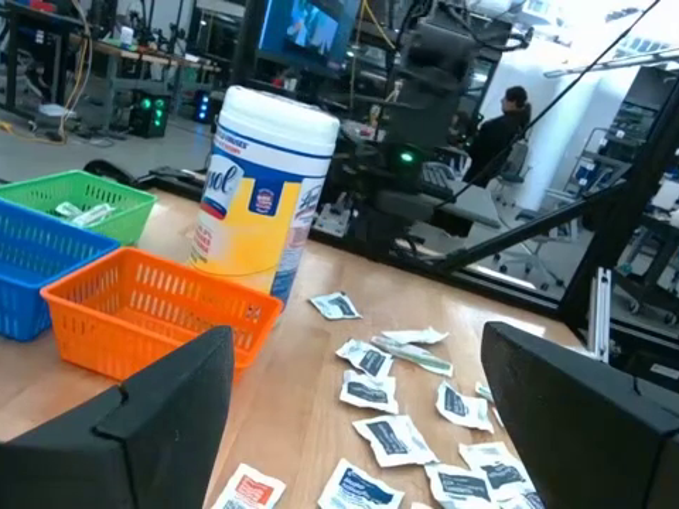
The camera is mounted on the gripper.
From where the picture was taken, the spot at [119, 140] is about 3.66 metres away.
The spot at [43, 27] sits 3.29 metres from the camera.
The spot at [444, 123] sits 0.48 metres from the camera.
From the camera's viewpoint, the closer of the spot at [323, 245] and the spot at [422, 451] is the spot at [422, 451].
In this image, the depth of the spot at [587, 178] is roughly 3.75 metres.
In camera coordinates, the spot at [555, 195] has a depth of 3.85 metres.
